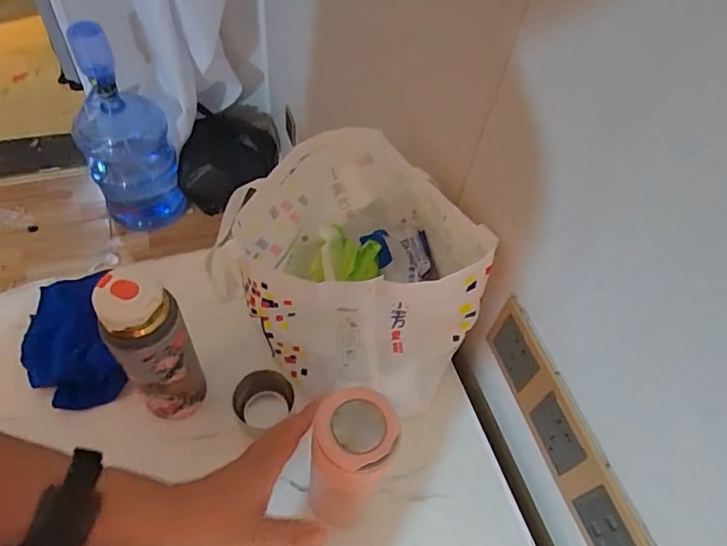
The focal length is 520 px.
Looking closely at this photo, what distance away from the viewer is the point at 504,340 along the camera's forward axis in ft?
1.831

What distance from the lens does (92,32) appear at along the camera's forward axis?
1.273 meters

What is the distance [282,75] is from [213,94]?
9.86 inches

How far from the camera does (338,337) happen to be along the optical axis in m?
0.573

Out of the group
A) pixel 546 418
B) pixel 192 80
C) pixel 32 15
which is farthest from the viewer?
pixel 32 15

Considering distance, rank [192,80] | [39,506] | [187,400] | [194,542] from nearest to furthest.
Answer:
[39,506], [194,542], [187,400], [192,80]

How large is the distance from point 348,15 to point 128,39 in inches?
25.31

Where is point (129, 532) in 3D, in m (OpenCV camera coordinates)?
(-0.165, 0.183, 0.363)

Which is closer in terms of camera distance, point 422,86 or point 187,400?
point 187,400

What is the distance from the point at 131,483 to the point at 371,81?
161.0cm

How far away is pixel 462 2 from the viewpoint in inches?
56.05

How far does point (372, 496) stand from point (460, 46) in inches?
56.20

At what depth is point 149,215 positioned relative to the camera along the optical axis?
1.792 m

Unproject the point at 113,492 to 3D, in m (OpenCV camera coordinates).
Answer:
(-0.179, 0.157, 0.368)

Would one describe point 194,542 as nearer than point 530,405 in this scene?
Yes

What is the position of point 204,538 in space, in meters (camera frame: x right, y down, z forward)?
(-0.117, 0.195, 0.379)

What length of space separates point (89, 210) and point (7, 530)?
1606 millimetres

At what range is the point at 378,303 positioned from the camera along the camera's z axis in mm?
534

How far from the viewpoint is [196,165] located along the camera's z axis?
1679 millimetres

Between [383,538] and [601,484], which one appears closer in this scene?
[601,484]

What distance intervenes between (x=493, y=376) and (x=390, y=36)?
1.281 metres

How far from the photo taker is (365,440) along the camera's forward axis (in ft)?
1.259

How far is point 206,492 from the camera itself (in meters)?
0.402
